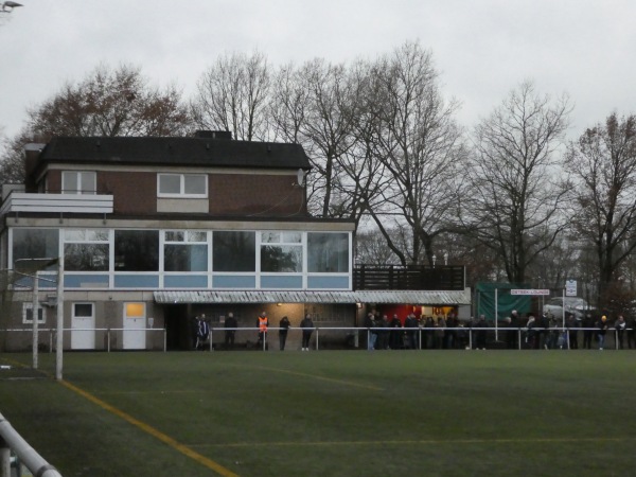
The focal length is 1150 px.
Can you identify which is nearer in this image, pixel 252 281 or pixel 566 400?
pixel 566 400

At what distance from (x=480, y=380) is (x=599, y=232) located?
43440 millimetres

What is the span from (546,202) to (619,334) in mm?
19450

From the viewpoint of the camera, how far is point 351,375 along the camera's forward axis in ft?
84.3

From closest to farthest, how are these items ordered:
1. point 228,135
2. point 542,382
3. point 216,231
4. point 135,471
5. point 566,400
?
point 135,471 → point 566,400 → point 542,382 → point 216,231 → point 228,135

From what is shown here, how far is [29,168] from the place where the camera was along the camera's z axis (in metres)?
57.9

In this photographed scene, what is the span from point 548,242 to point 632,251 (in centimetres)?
670

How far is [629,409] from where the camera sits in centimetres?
1770

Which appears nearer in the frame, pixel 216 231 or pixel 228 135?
pixel 216 231

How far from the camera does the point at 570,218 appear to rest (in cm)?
6650

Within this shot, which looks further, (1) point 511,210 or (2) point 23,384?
(1) point 511,210

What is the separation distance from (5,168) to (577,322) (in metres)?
37.5

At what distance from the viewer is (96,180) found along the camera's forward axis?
5172 cm

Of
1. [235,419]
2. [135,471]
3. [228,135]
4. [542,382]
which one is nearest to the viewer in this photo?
[135,471]

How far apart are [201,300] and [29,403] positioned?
101 ft

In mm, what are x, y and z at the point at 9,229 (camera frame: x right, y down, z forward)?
(-12803, -373, 47594)

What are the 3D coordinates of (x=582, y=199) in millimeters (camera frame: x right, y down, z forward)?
(15024, -2198, 65250)

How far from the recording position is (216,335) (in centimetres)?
4947

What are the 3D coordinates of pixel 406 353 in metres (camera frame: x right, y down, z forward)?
(3.09, 4.01, 40.09)

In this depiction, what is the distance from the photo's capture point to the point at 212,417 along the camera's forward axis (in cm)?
1598

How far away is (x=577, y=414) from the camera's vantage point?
1672 centimetres

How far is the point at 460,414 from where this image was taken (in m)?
16.5

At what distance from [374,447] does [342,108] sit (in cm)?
5445
